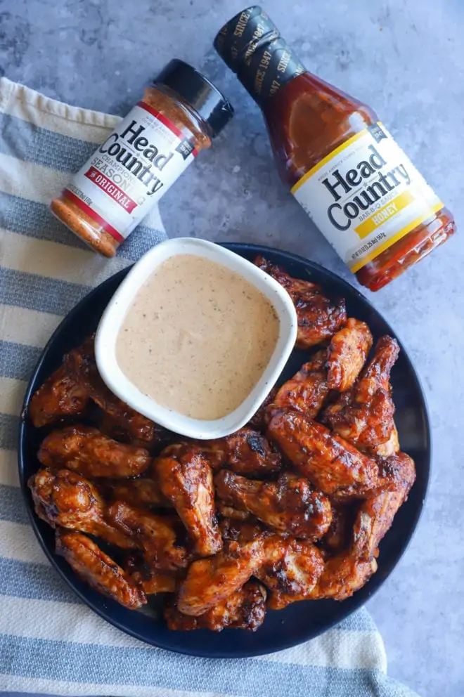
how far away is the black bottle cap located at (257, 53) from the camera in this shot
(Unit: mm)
668 millimetres
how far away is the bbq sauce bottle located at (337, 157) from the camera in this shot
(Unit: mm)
673 millimetres
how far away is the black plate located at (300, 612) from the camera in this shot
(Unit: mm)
717 millimetres
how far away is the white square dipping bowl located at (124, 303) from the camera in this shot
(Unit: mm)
647 millimetres
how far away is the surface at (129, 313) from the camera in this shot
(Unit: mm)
653 millimetres
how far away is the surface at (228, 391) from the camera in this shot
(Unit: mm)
660 millimetres
